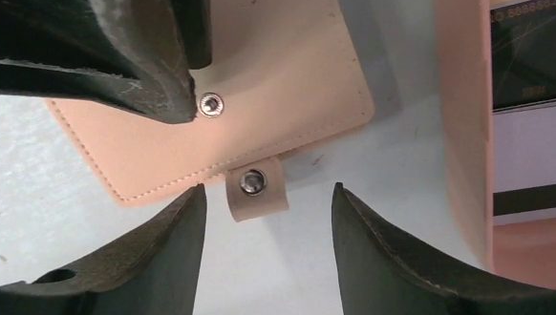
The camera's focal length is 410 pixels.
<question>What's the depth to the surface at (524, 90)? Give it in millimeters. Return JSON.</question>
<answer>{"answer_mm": 146}</answer>
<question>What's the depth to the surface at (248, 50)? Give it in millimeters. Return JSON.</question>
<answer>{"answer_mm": 132}</answer>
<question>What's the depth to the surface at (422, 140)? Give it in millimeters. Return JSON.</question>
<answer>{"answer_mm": 168}</answer>
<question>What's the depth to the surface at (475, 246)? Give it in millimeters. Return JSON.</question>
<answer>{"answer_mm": 150}</answer>
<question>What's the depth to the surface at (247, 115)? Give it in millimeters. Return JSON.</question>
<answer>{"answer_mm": 142}</answer>
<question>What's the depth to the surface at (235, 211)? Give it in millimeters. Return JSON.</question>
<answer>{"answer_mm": 152}</answer>
